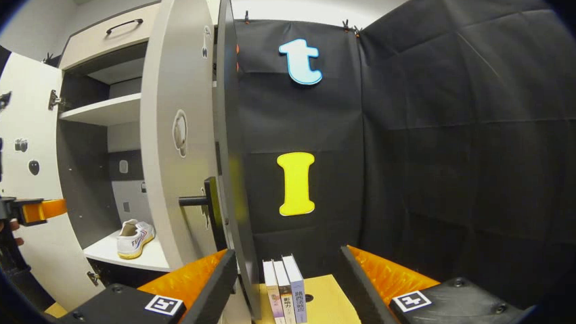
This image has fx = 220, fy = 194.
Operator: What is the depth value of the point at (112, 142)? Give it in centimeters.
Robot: 60.6 cm
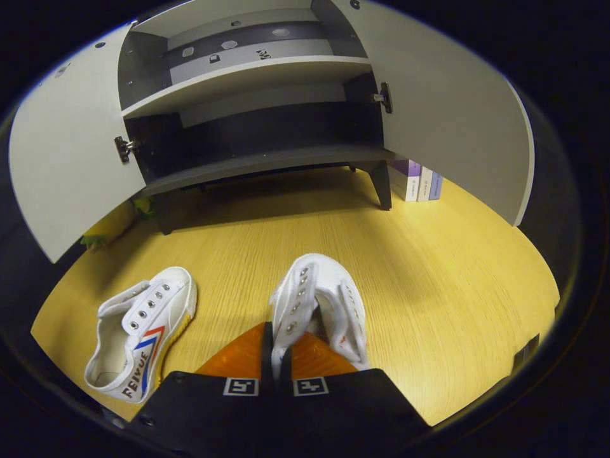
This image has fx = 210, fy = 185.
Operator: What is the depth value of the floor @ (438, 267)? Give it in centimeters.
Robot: 24.2 cm
